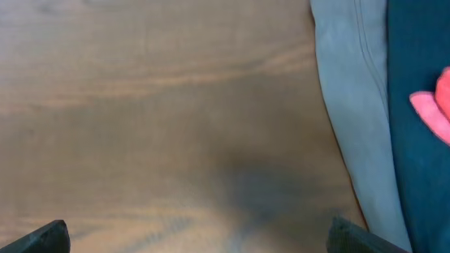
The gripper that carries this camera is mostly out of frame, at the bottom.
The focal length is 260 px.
Determine how far the end effector tips are from the grey garment @ (350, 19). Give it in cm. A rough figure will do. 37
Shift the hand to face the dark blue cloth @ (422, 19): how much over and up or down (cm)? A rough figure will do. Positive means right and up. [+26, +8]
Compute the distance along the gripper's forward axis from the finger tips to the dark blue cloth @ (422, 19). Give it in cm. A rough figure will do. 26
